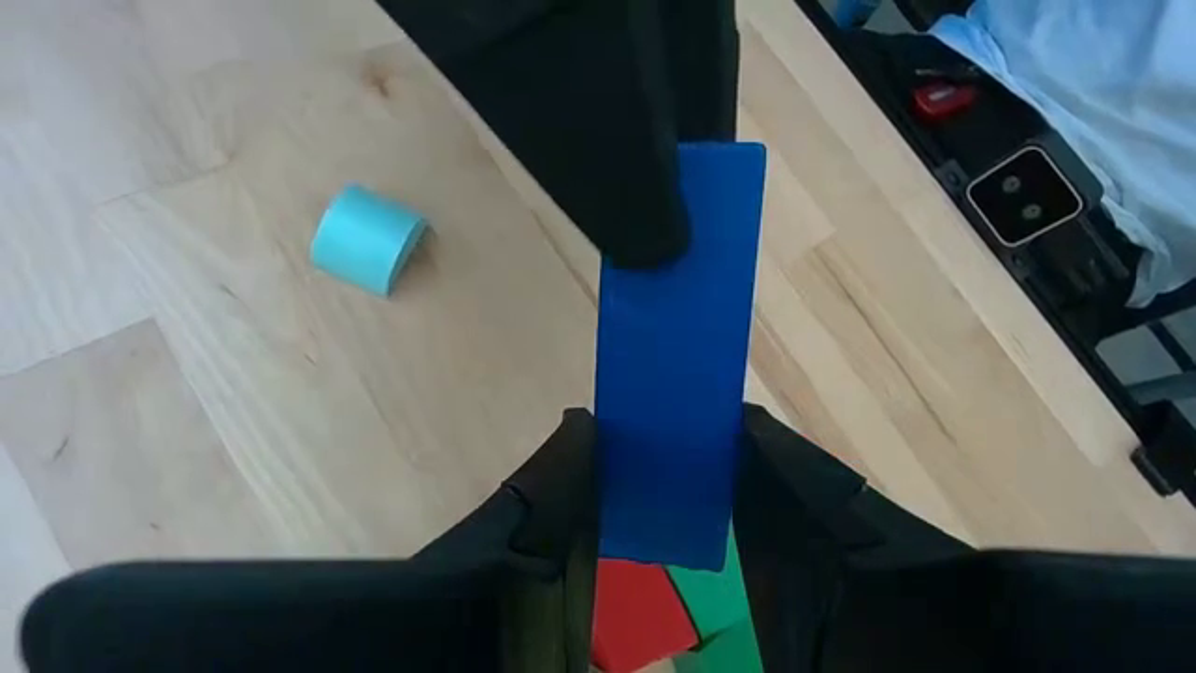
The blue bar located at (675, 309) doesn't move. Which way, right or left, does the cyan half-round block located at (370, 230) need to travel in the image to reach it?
Right.

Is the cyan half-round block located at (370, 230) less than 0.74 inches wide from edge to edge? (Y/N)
N.

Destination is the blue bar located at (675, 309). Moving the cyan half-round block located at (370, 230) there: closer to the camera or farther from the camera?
Closer.

